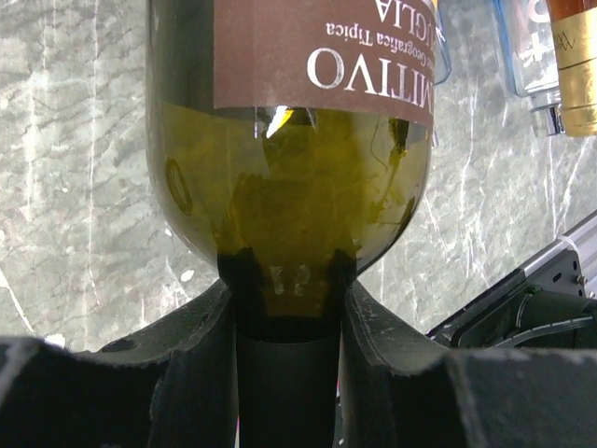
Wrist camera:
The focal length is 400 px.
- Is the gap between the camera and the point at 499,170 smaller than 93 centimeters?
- yes
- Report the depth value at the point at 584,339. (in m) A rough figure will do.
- Roughly 0.32 meters from the viewpoint.
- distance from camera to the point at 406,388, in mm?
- 43 millimeters, roughly.
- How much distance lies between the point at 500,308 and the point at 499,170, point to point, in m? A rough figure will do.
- approx 0.13 meters
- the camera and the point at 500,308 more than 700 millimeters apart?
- no
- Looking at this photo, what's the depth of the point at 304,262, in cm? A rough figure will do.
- Looks like 9 centimeters.
